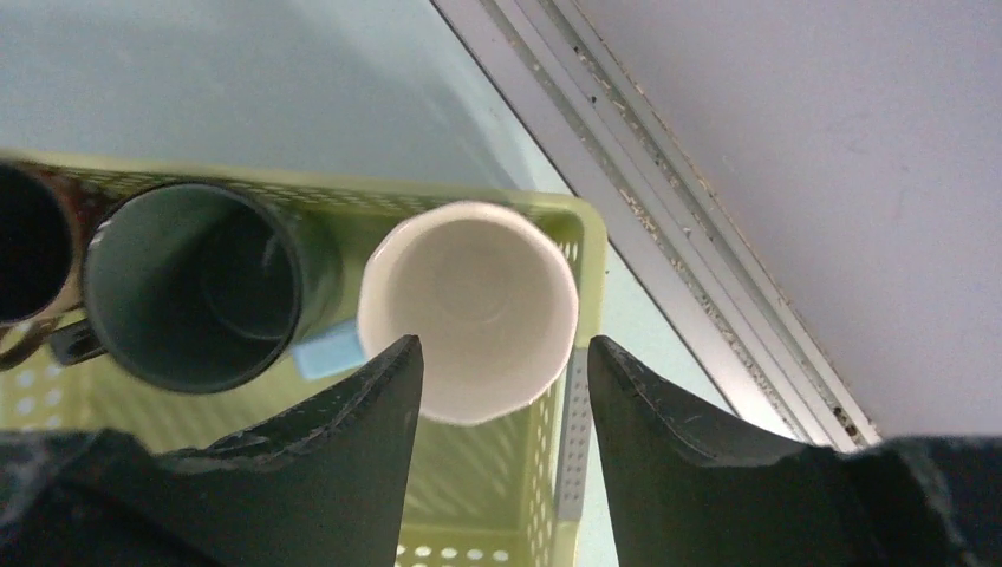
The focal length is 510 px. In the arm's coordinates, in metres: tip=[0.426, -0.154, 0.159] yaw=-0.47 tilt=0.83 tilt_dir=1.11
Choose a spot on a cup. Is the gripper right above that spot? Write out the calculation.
Cup: pixel (468, 278)
Going straight down, the gripper lands at: (504, 302)
Offset right in the image ≈ -0.021 m
Offset up in the image ≈ 0.013 m
Image right, in the arm's axes = (cos(yaw), sin(yaw)) = (cos(-0.47), sin(-0.47)) = (0.892, -0.453)
Image up, in the arm's axes = (-sin(yaw), cos(yaw)) = (0.453, 0.892)
Move = offset right × image right + offset up × image up = -0.021 × (0.892, -0.453) + 0.013 × (0.453, 0.892) = (-0.013, 0.021) m
Goal = tip + move = (0.426, -0.154) + (-0.013, 0.021) = (0.413, -0.133) m
Distance to move = √((-0.013)² + 0.021²) = 0.025 m
Lined up (within 0.02 m)? 0.025 ≥ 0.02, so no
